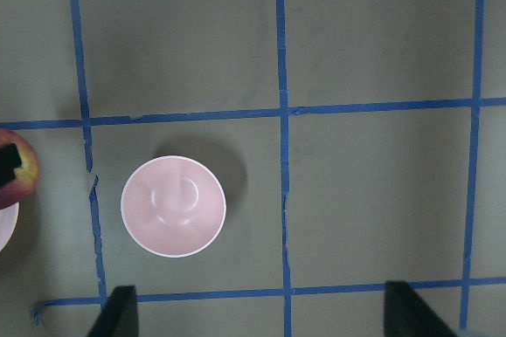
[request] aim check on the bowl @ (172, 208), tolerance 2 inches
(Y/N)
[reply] N
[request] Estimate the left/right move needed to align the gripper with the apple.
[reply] 9.1 inches to the left, roughly.
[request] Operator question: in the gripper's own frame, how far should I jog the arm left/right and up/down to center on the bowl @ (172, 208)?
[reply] Shift 3.3 inches to the left and 2.4 inches down.
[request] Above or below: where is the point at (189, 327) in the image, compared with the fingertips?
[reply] In the image, the point at (189, 327) is below the fingertips.
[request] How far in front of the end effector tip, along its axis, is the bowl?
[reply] 13.7 inches from the fingertips.
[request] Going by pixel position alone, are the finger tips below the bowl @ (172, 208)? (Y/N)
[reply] Y.
